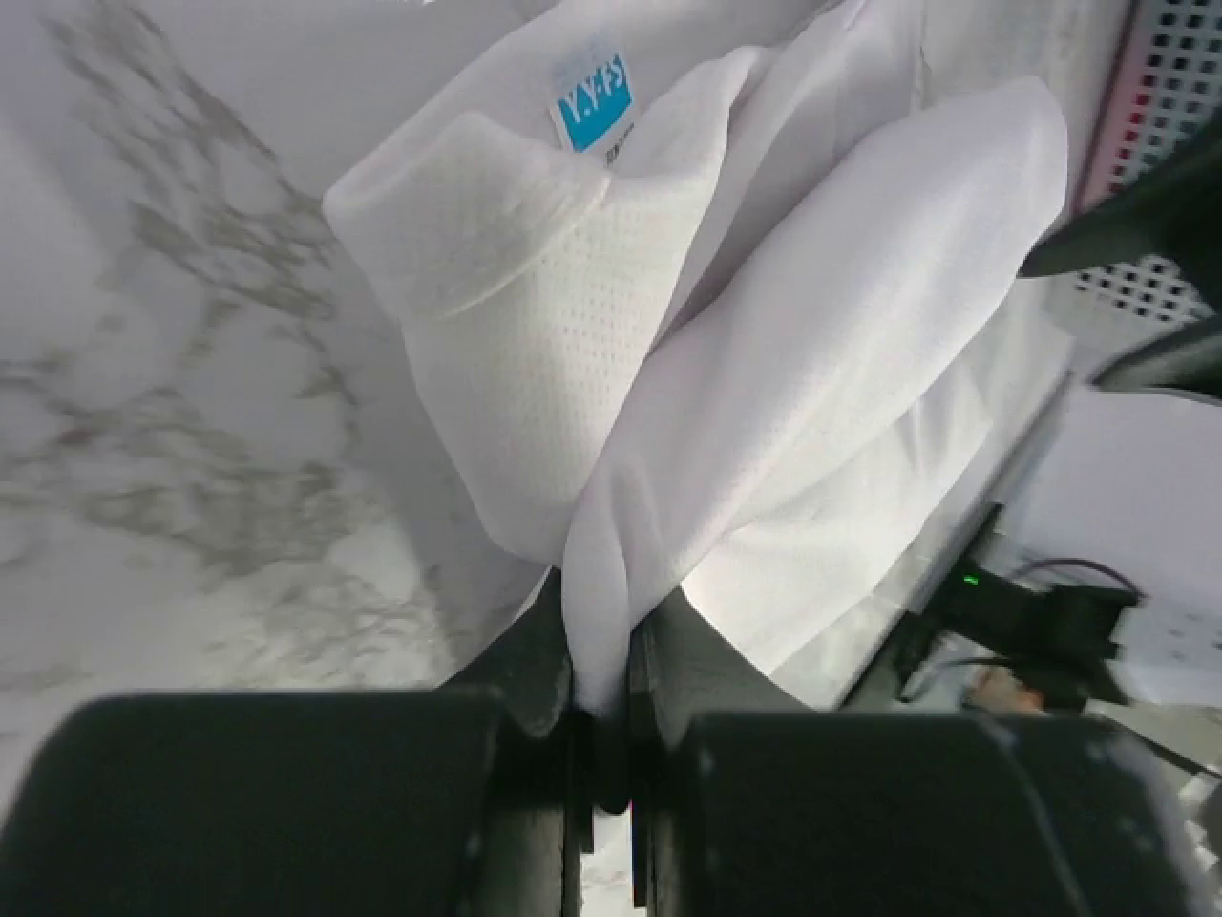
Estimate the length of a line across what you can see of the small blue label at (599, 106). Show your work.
Real span ≈ 1.1 cm
Edges: (578, 81), (614, 123)
Span in pixels = √((614 − 578)² + (123 − 81)²) = 55 px
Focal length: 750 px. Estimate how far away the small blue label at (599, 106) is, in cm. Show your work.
Depth = focal length × real span / span in pixels = 750 × 1.1 / 55 = 15.0 cm
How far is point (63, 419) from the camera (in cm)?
10.2
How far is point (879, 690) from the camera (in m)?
0.586
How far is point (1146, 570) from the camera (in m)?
0.869
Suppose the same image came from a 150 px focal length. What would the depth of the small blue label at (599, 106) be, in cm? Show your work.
Depth = focal length × real span / span in pixels = 150 × 1.1 / 55 = 3.0 cm
